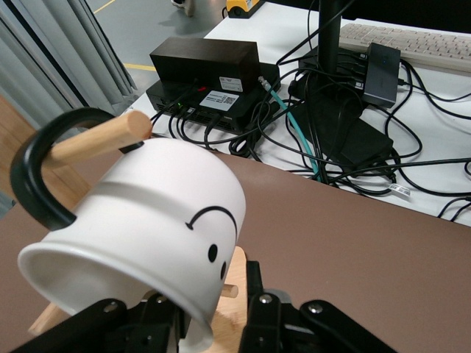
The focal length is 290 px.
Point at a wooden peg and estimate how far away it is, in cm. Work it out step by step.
Pixel: (99, 139)
Endpoints: (90, 128), (101, 154)
Size in pixels = sqrt((101 - 90)^2 + (154 - 128)^2) = 28 px
Real size: about 1.0 cm
Depth = focal length * real size / size in pixels = 290 * 1.0 / 28 = 10.4 cm
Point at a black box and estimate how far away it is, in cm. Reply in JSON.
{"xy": [206, 70], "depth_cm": 57.8}
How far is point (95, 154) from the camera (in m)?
0.108
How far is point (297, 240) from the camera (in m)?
0.409
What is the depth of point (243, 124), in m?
0.560
